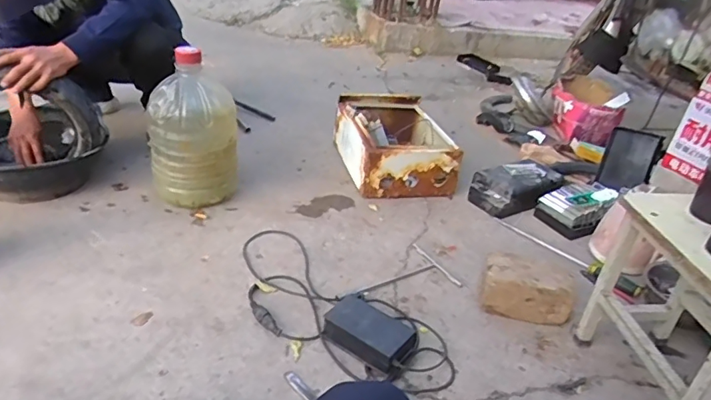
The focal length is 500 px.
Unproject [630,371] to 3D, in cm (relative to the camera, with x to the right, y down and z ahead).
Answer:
(55.5, 34.4, 101.3)

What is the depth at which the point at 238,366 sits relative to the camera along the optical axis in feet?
3.10

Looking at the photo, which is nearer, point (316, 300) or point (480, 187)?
point (316, 300)

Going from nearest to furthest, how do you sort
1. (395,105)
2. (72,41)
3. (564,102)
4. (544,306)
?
(544,306)
(72,41)
(395,105)
(564,102)

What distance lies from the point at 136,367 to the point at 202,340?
123 mm

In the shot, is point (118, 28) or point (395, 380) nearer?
point (395, 380)

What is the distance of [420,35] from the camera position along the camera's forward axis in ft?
7.93

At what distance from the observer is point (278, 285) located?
3.689ft

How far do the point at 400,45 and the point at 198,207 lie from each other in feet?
5.29

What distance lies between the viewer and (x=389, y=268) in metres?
1.20

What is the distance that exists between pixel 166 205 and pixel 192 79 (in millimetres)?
341

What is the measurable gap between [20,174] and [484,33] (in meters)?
2.25

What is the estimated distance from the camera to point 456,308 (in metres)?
1.13

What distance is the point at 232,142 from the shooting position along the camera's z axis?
129.8cm

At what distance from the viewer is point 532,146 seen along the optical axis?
5.965 feet

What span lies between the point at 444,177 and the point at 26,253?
3.509ft

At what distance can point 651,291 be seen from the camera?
117.7 cm

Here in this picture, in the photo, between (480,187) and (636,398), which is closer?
(636,398)

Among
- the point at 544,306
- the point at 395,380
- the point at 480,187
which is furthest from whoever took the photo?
the point at 480,187

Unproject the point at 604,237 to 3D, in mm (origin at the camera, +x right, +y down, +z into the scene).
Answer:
(631, 95, 1275)

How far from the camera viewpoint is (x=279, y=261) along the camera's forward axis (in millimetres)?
1199

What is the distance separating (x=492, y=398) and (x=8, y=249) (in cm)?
109.1

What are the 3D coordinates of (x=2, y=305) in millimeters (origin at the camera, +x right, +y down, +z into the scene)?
(-707, 210, 1006)
